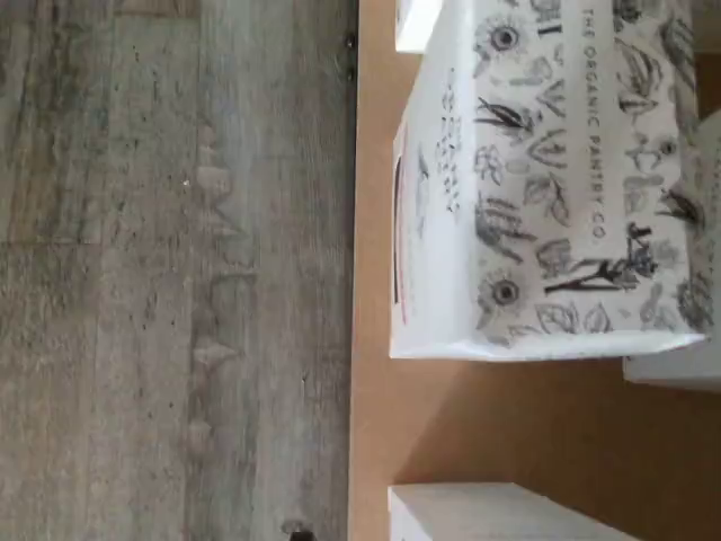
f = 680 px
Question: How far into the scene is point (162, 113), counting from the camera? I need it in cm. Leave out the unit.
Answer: 42.9

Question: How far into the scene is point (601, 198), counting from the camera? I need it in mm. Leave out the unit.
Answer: 180

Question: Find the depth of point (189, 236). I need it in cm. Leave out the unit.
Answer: 42.1

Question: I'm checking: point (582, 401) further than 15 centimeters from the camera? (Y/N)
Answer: Y.

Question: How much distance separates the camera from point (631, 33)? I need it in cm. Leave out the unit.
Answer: 18.9

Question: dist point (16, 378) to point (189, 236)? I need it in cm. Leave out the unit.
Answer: 12.8

